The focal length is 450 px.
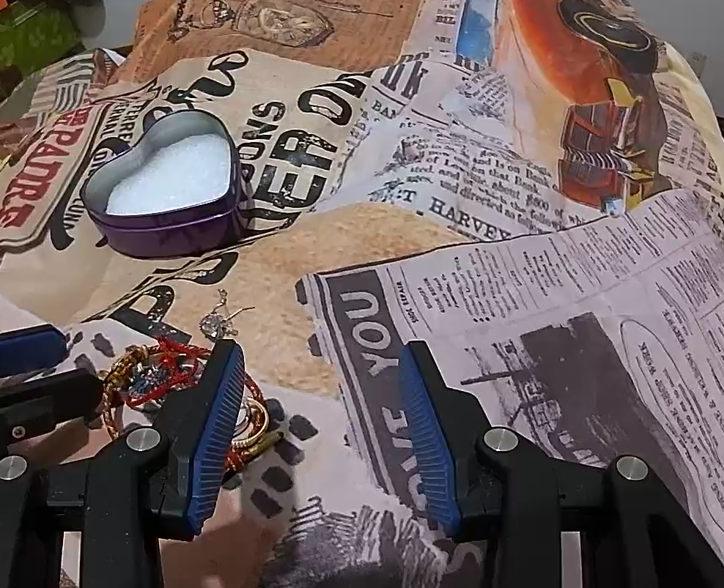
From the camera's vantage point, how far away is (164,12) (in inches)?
18.97

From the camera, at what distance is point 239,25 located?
47.3cm

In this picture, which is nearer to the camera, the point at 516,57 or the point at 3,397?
the point at 3,397

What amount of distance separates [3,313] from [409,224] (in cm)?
23.5

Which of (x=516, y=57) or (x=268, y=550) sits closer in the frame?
(x=268, y=550)

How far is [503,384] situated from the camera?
0.178 m

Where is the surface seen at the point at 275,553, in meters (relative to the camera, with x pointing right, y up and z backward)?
(-0.024, -0.079, -0.119)

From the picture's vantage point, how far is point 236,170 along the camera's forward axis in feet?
0.781

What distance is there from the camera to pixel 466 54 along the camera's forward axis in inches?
19.56

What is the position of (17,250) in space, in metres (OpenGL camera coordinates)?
(-0.218, 0.022, -0.227)

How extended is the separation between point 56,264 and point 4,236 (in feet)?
0.169

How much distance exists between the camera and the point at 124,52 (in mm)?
778

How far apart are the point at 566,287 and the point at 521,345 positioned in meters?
0.055

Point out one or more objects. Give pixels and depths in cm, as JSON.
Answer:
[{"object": "bedspread", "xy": [549, 271], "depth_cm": 23.2}]

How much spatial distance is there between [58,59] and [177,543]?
1.802 metres

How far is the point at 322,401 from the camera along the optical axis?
0.160m

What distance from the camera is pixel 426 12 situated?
55.1cm

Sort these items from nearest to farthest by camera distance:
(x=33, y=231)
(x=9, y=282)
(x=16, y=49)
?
(x=9, y=282) < (x=33, y=231) < (x=16, y=49)
